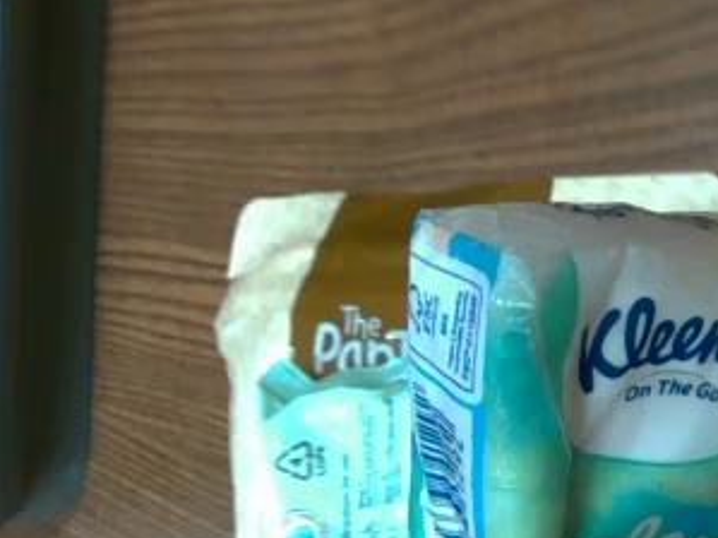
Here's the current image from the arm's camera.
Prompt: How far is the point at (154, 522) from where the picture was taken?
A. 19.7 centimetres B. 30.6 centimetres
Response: B

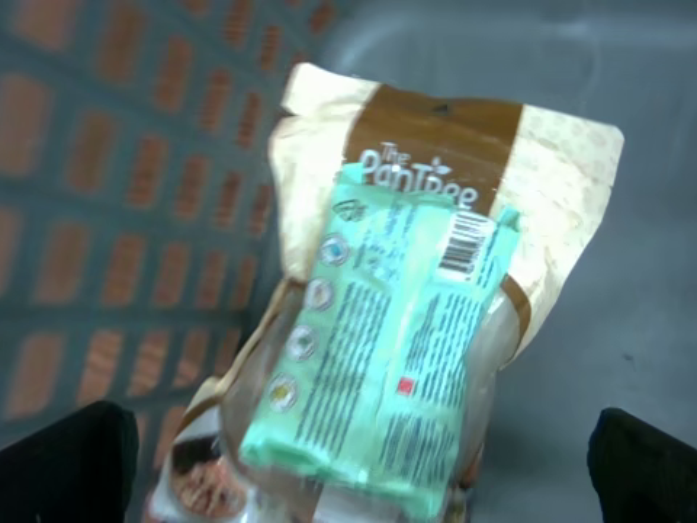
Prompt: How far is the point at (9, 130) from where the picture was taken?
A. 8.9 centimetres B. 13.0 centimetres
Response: B

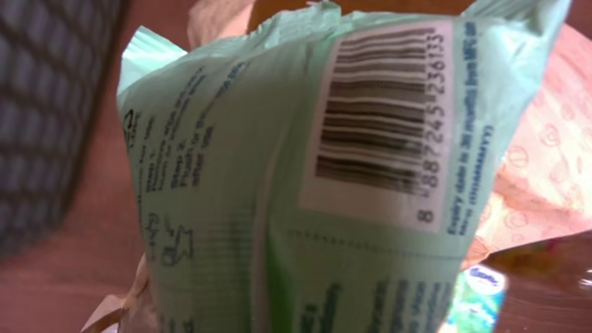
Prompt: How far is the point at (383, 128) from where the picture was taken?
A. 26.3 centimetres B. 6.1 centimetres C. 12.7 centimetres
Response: B

